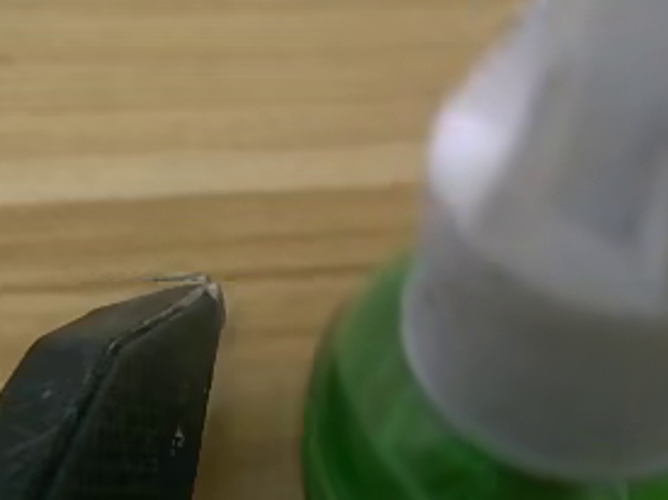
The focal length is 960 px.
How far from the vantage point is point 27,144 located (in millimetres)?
147

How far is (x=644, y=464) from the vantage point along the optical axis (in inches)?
2.67

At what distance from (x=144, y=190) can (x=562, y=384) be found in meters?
0.088

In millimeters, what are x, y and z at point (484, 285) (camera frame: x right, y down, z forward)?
(10, 2, 64)

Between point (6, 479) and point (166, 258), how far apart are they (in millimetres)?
66

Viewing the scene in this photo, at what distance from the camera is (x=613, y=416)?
65 mm

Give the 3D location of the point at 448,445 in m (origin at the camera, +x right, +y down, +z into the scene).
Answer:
(0.008, 0.014, 0.070)

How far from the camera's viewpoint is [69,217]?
0.449 ft

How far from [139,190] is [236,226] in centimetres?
1.5

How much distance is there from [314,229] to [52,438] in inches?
2.78

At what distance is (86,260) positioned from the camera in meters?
0.131

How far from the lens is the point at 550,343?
0.063 metres

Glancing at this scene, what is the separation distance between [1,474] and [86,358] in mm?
11

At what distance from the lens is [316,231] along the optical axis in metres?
0.136

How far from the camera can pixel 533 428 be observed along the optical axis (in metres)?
0.067

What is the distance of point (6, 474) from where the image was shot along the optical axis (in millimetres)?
67

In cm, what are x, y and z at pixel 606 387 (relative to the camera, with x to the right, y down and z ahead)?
(1.9, 0.9, 6.4)
